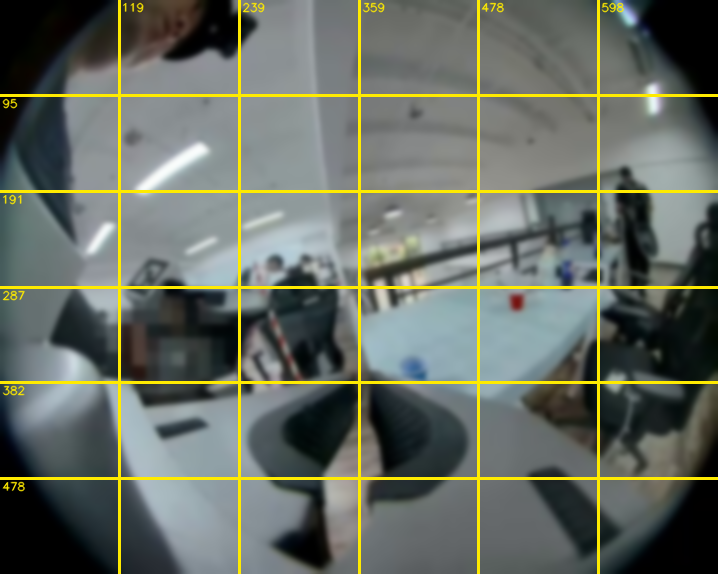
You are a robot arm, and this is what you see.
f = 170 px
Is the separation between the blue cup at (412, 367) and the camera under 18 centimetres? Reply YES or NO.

NO

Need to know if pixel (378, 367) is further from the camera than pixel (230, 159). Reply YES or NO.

NO

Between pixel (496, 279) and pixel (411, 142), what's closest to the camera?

pixel (496, 279)

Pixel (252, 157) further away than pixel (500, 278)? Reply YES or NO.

YES

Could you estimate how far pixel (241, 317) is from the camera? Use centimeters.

17.4

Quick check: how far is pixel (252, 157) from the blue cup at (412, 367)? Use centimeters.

428.7

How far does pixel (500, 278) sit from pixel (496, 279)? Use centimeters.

3.4

